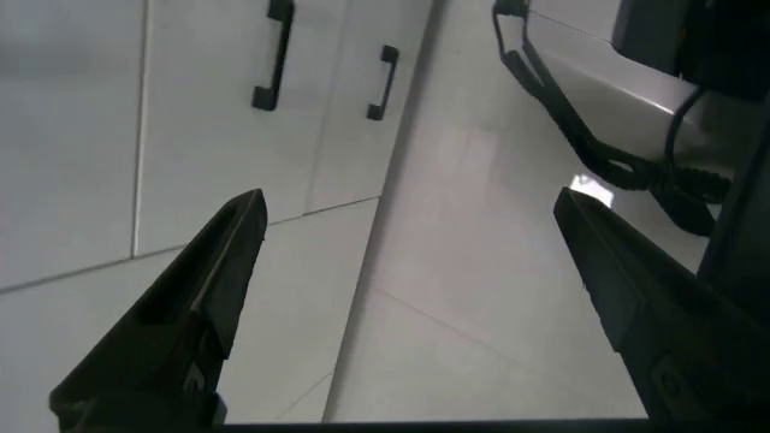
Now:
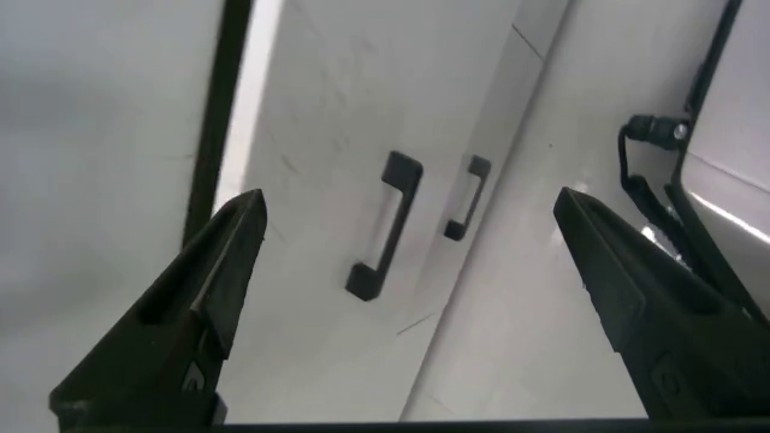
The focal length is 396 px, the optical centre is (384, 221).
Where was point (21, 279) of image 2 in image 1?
[52, 48]
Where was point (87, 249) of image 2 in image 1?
[93, 38]
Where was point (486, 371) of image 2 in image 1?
[433, 256]
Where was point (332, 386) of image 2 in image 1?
[294, 235]
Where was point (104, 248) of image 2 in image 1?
[104, 41]
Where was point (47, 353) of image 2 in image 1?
[74, 117]
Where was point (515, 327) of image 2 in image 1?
[453, 214]
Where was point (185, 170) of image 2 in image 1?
out of view
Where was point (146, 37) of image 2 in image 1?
out of view
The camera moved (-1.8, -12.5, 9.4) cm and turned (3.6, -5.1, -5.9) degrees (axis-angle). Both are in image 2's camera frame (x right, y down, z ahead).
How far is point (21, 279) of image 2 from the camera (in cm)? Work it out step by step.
In image 1: (52, 48)
Lens distortion: small
Without the rotation = (52, 48) rotated by (-3.6, 5.1, 5.9) degrees = (131, 58)
Disparity in y = 58 − 279 = -221 px
Pixels from centre = 58 − 221 = -163 px
Depth = (focal length × move down − pixels from centre × move ahead) ÷ disparity = (396 × (-12.5) − (-163) × 9.4) ÷ (-221) = (-4950 − (-1532.2)) ÷ (-221) = -3417.8 ÷ (-221) = 15.5 cm
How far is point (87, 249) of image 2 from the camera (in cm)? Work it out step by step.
In image 1: (93, 38)
Lens distortion: small
Without the rotation = (93, 38) rotated by (-3.6, 5.1, 5.9) degrees = (168, 52)
Disparity in y = 52 − 249 = -197 px
Pixels from centre = 52 − 221 = -169 px
Depth = (focal length × move down − pixels from centre × move ahead) ÷ disparity = (396 × (-12.5) − (-169) × 9.4) ÷ (-197) = (-4950 − (-1588.6)) ÷ (-197) = -3361.4 ÷ (-197) = 17.1 cm
